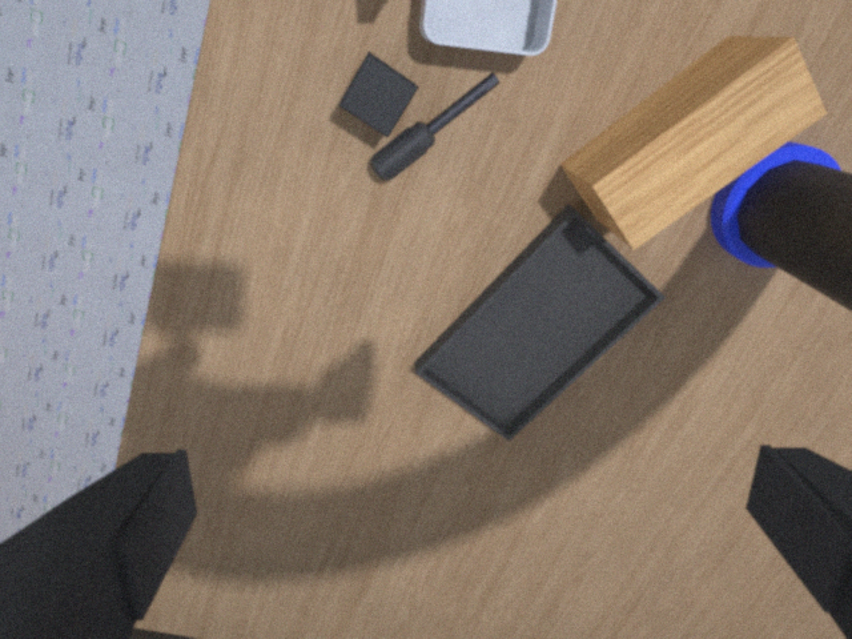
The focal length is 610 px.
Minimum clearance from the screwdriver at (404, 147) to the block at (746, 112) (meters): 0.07 m
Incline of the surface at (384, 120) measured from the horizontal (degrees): 0°
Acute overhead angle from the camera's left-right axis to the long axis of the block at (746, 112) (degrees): 38°
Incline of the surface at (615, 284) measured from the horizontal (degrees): 0°
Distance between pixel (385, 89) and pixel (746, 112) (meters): 0.21 m
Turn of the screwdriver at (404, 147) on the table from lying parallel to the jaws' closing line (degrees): 37°
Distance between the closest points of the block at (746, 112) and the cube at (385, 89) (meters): 0.12 m
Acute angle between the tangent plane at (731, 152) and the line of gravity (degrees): 90°
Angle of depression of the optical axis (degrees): 64°
